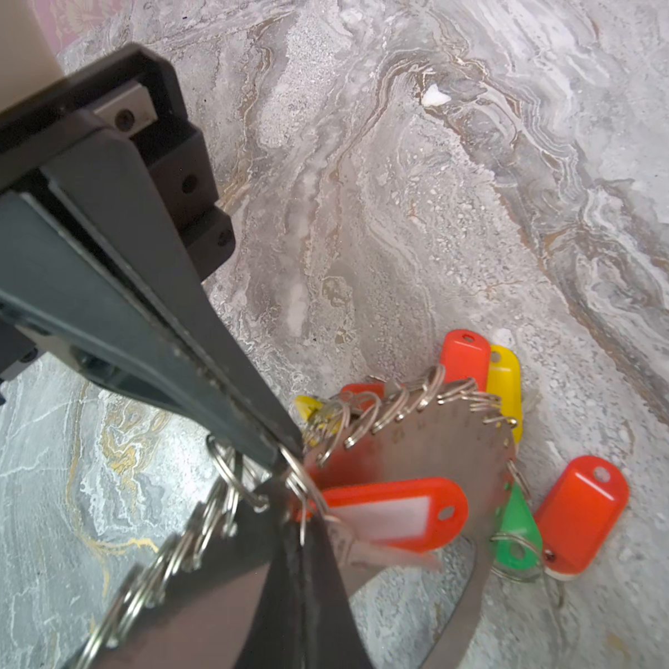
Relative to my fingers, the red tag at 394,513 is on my right.
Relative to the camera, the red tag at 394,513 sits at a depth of 95mm.
